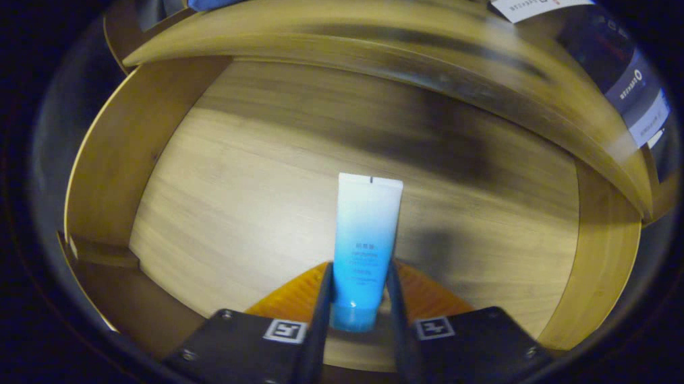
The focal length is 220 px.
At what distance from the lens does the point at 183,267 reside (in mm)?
183

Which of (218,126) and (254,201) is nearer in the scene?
(254,201)

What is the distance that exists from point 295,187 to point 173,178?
15.8 centimetres

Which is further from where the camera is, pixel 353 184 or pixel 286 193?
pixel 286 193

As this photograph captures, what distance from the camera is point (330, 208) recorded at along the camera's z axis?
17.8cm

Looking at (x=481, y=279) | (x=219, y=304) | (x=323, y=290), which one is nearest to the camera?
(x=323, y=290)

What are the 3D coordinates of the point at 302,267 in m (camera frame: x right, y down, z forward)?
(-0.033, 0.072, 0.171)

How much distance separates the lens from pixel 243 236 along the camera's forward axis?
18.2 cm

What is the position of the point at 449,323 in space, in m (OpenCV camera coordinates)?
(0.039, 0.059, 0.063)

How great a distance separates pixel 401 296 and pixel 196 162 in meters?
0.236

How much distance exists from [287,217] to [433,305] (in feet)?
0.443

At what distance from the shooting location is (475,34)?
106 millimetres

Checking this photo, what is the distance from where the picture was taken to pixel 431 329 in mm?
62

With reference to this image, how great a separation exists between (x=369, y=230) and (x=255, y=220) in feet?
0.363

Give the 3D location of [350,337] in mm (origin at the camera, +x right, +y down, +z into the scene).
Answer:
(3, 145, 152)

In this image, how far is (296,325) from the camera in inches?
2.75

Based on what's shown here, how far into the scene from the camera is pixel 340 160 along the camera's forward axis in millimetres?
185

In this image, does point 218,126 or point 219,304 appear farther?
point 218,126

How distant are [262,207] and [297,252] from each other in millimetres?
54

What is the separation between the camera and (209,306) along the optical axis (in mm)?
170

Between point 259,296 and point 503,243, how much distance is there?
223 millimetres

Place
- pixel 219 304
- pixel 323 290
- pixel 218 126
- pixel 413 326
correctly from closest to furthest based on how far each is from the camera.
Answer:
pixel 413 326 → pixel 323 290 → pixel 219 304 → pixel 218 126

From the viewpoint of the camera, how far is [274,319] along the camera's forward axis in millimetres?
73
